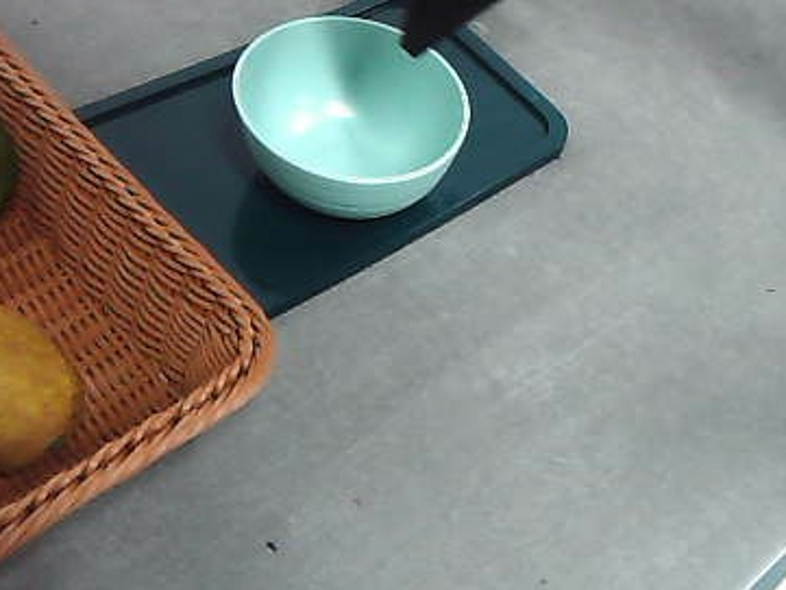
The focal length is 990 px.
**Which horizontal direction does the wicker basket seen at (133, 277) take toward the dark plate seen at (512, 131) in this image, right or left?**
right

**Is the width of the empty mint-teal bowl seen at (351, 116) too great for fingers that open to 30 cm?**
no

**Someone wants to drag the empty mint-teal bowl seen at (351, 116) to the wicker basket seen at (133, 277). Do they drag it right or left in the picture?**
left

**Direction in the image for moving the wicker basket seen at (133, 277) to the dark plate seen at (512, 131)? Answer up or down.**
up

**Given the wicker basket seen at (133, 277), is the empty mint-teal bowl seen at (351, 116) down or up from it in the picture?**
up

